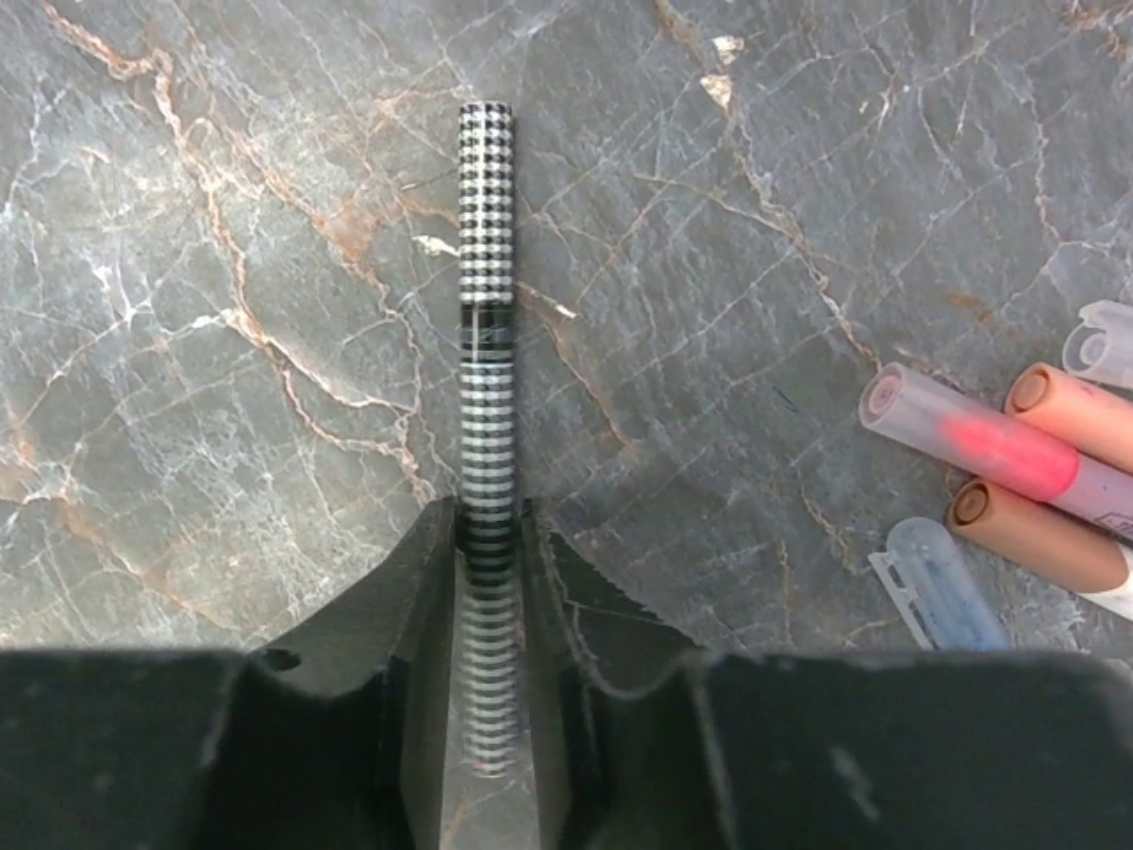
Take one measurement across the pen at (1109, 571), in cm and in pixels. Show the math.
True span ≈ 1.2 cm
Edge pixels: (1095, 602), (1122, 546)
Apparent span = √((1122 - 1095)² + (602 - 546)²) = 62 px
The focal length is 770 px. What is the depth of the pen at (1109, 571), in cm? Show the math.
Distance from the camera = focal length × true span / apparent span = 770 × 1.2 / 62 = 14.9 cm
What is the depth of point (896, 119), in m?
0.141
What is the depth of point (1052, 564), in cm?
14.6
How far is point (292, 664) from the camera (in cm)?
7.2
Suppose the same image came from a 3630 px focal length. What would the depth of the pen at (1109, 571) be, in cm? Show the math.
Distance from the camera = focal length × true span / apparent span = 3630 × 1.2 / 62 = 70.3 cm
